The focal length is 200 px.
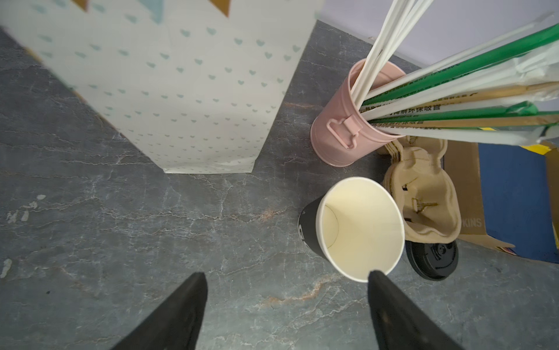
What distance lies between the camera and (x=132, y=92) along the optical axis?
0.351 ft

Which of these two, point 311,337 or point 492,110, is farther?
point 311,337

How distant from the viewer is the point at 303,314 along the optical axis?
0.835ft

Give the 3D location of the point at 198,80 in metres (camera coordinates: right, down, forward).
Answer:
(-0.044, -0.045, 0.102)

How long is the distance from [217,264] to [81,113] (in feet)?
0.812

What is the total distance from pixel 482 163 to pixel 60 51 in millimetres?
519

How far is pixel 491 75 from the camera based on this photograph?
6.47 inches

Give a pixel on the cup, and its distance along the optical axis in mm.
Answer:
(360, 227), 242 mm

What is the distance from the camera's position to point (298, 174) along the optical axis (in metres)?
0.298

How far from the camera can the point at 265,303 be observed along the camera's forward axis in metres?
0.247

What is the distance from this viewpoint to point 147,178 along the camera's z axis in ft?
0.815

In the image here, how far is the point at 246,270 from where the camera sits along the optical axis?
251mm

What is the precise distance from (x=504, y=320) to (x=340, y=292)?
30.3 centimetres

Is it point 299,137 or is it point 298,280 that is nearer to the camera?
point 298,280

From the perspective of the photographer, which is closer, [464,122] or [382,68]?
[464,122]

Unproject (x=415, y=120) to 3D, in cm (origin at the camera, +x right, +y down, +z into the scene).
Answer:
(14.0, -5.2, 20.8)

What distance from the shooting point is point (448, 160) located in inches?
14.26

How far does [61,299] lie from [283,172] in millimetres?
276
